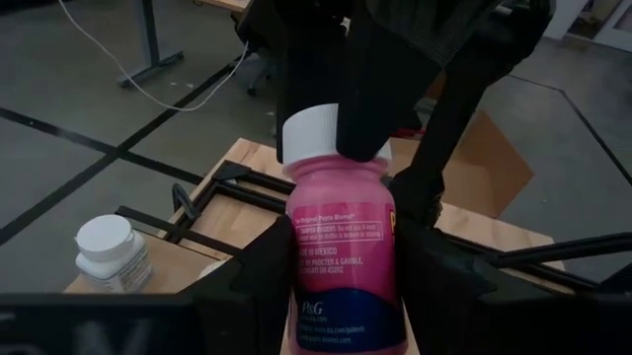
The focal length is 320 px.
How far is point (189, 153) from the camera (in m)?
2.000
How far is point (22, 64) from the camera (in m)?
2.359
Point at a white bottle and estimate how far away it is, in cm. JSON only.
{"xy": [113, 257], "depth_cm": 26.2}
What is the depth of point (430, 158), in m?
0.466
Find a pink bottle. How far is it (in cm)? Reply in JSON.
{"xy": [346, 310], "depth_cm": 8.5}
